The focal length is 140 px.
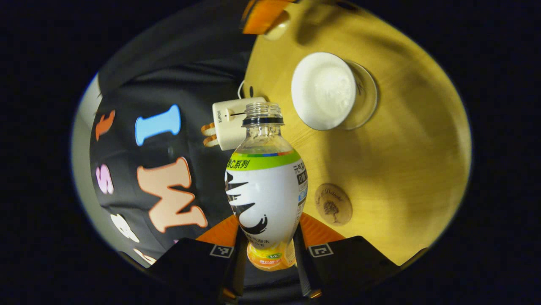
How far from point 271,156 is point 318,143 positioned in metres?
0.21

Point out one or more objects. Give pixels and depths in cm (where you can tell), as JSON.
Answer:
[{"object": "uncapped water bottle", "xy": [266, 190]}, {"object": "coaster", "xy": [333, 203], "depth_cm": 25.9}, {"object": "white teacup", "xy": [325, 91]}]

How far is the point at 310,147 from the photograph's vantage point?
29.4cm

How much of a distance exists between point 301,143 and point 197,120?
583 mm

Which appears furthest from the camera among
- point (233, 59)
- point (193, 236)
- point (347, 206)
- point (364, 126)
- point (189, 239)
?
point (233, 59)

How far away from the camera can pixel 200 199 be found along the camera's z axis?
1.927ft

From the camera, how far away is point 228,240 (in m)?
0.07

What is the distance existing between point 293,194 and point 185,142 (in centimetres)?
70.3

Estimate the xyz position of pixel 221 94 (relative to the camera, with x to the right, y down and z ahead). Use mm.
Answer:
(-283, -397, 668)

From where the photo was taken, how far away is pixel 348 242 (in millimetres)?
60

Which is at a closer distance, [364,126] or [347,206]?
[364,126]

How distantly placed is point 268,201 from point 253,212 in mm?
14

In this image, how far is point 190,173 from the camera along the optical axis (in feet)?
1.94

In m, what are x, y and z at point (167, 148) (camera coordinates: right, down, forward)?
(-0.547, -0.040, 0.560)

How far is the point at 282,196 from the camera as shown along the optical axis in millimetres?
78

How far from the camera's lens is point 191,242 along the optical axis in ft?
0.20

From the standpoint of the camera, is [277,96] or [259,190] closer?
[259,190]

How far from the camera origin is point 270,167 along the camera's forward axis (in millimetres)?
80
